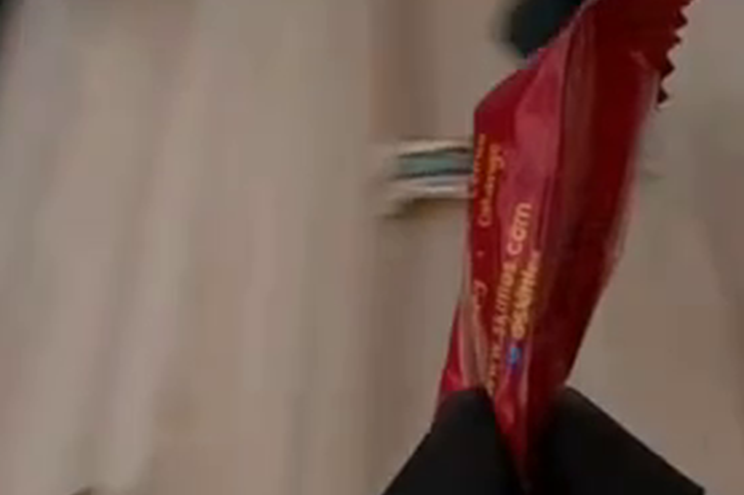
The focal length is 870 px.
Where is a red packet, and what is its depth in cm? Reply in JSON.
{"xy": [560, 116], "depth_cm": 9.1}
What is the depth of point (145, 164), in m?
0.432
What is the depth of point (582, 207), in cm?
9.3
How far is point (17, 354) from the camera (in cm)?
39.9
